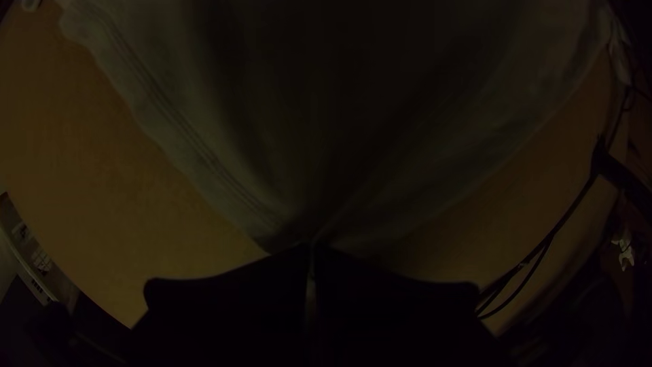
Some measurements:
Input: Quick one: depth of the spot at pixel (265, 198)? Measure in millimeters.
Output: About 99 mm from the camera.
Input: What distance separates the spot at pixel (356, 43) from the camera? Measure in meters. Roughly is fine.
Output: 0.07 m, roughly.
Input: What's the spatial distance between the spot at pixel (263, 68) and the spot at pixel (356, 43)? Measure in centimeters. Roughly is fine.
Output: approx 3 cm
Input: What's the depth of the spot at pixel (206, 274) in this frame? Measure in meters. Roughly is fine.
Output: Depth: 0.14 m.
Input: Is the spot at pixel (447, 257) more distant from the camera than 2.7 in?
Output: yes
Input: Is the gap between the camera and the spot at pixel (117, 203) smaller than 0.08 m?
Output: no
